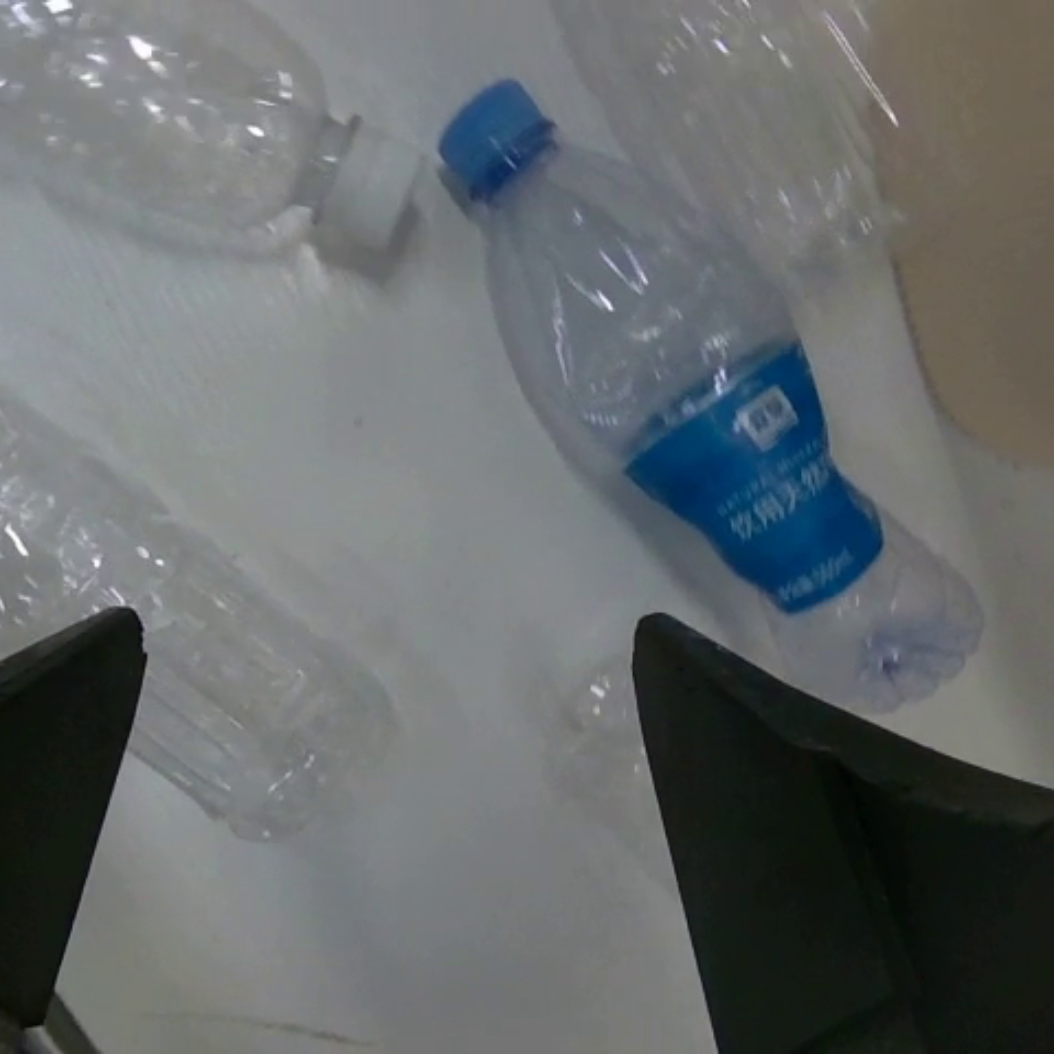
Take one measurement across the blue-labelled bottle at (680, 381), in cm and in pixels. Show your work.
True size ≈ 21.9 cm
Edge pixels: (454, 118), (939, 683)
Size in pixels = √((939 - 454)² + (683 - 118)²) = 745 px
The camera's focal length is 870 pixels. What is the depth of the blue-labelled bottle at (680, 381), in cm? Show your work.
Distance = focal length × true size / size in pixels = 870 × 21.9 / 745 = 25.6 cm
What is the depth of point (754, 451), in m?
0.236
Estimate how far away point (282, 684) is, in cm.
30.2
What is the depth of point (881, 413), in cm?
30.7
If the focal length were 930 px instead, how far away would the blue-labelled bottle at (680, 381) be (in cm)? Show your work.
Distance = focal length × true size / size in pixels = 930 × 21.9 / 745 = 27.3 cm
